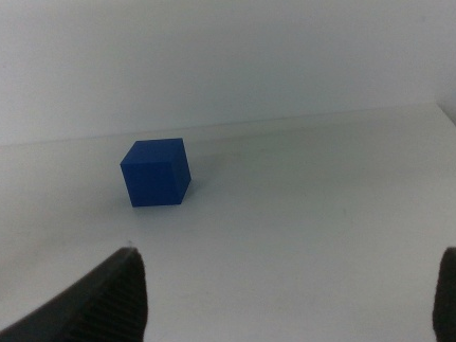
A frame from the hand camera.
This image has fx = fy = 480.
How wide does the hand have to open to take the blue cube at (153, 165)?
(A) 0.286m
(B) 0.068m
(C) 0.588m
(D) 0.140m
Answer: B
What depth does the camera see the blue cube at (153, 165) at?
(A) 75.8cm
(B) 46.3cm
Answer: B
